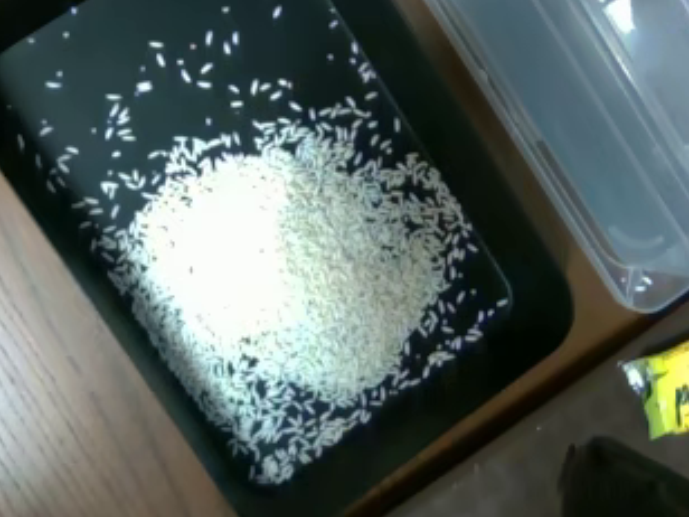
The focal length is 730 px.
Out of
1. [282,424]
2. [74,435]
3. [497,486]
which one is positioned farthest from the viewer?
[497,486]

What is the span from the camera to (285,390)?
0.359m

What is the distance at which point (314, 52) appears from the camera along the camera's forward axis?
1.164 feet

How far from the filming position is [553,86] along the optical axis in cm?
34.5

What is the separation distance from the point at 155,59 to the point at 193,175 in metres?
0.058

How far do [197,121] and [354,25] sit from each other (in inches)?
3.62

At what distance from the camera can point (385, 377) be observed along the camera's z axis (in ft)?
1.224

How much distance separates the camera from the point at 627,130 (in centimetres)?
31.4

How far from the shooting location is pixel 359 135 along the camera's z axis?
36.3 cm

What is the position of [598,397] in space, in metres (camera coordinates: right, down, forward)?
(0.130, 0.072, 0.404)

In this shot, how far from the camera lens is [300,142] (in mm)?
355

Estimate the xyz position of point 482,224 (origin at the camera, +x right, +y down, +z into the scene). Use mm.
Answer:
(68, -18, 383)

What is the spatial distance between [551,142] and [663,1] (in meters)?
0.104

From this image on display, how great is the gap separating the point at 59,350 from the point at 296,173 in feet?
0.464

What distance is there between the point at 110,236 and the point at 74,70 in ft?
0.261

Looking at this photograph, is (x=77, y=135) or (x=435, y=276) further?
(x=435, y=276)

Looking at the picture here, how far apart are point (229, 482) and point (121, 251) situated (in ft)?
0.400

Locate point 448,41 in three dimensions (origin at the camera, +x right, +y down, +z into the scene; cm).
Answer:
(5.2, -11.1, 37.5)

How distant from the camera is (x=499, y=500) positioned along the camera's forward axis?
39.1cm

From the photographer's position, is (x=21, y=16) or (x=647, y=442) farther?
(x=647, y=442)

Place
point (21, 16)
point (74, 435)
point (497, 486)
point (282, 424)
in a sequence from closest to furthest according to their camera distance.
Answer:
1. point (21, 16)
2. point (74, 435)
3. point (282, 424)
4. point (497, 486)

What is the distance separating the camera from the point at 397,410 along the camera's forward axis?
1.232ft

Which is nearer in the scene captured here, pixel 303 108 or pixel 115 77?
pixel 115 77
